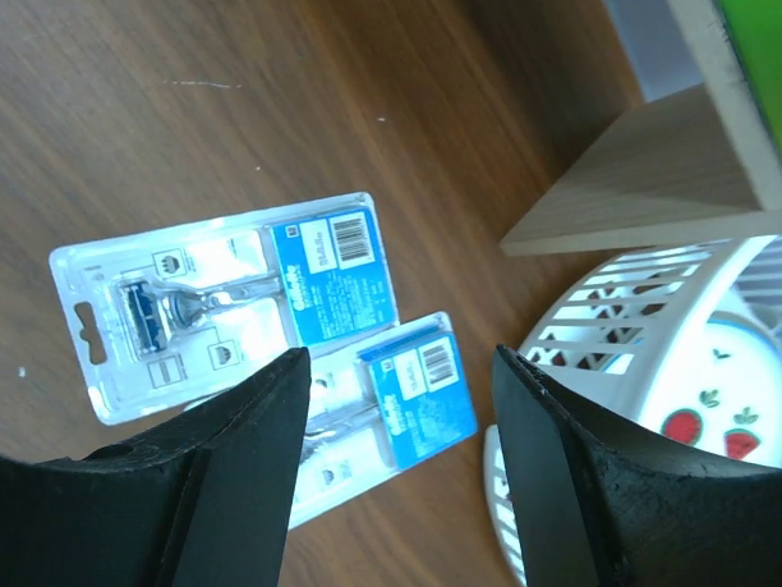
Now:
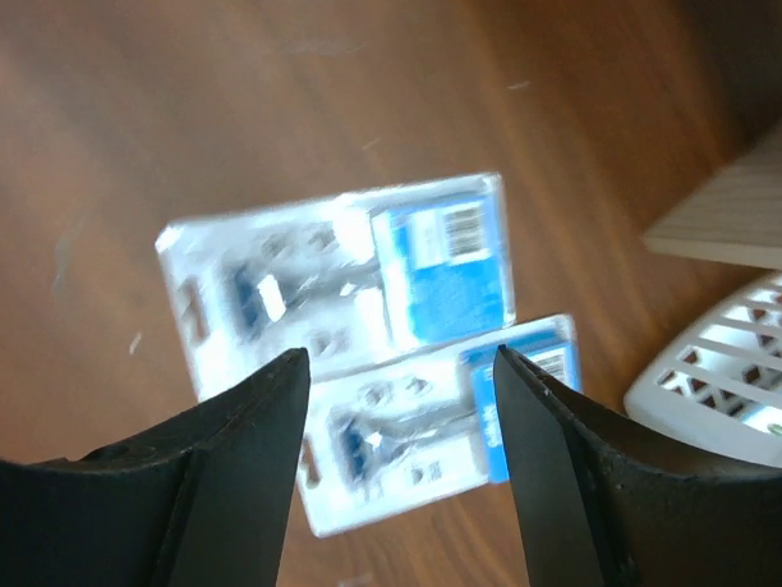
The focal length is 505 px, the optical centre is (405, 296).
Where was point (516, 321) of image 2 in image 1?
[402, 321]
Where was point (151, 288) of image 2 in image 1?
[40, 313]
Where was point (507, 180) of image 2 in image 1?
[381, 198]
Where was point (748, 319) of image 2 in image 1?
[588, 298]
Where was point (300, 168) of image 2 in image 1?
[192, 191]
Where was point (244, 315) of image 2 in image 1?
[144, 331]
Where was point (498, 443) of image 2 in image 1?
[403, 432]
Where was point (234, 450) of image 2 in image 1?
on the gripper
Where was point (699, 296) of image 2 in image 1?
[549, 288]
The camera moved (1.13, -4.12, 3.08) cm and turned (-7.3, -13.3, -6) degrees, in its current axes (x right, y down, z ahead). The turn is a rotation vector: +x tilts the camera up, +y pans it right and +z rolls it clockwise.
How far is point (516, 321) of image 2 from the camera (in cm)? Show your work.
In image 1: (402, 321)
Lens distortion: small
With the camera's turn undone = (402, 321) rotated by (7.3, 13.3, 6) degrees = (522, 262)
Shift in y = 262 − 321 = -59 px
Pixels from centre = 262 − 296 = -34 px
Depth = (focal length × move down − pixels from centre × move ahead) / shift = (505 × (-4.12) − (-34) × 3.08) / (-59) = (-2080.6 − (-104.72)) / (-59) = -1975.88 / (-59) = 33.5 cm
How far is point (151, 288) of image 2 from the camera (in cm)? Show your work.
In image 1: (40, 313)
Lens distortion: small
With the camera's turn undone = (40, 313) rotated by (7.3, 13.3, 6) degrees = (196, 222)
Shift in y = 222 − 288 = -66 px
Pixels from centre = 222 − 296 = -74 px
Depth = (focal length × move down − pixels from centre × move ahead) / shift = (505 × (-4.12) − (-74) × 3.08) / (-66) = (-2080.6 − (-227.92)) / (-66) = -1852.68 / (-66) = 28.1 cm
